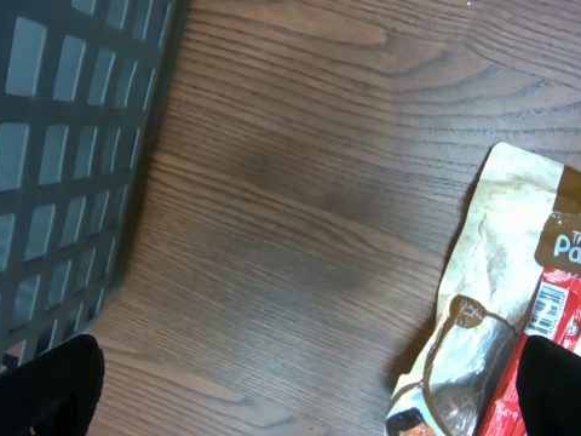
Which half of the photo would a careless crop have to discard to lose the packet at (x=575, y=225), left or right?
right
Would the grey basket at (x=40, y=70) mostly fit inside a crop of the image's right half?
no
